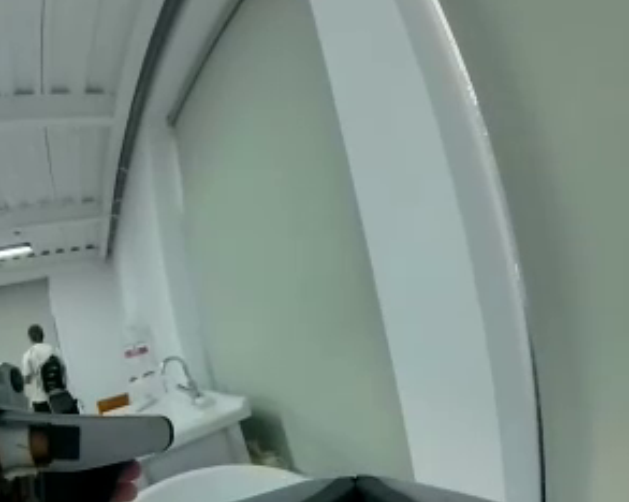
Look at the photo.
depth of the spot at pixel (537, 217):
51.6 cm
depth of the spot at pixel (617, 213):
40.8 cm
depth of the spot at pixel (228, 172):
148.3 cm
